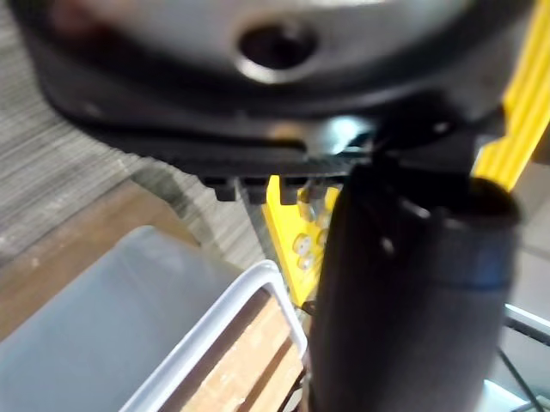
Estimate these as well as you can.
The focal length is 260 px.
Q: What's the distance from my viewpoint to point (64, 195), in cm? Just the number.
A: 63.1
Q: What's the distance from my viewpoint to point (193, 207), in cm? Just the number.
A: 95.3
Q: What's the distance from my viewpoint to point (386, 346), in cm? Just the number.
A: 4.7
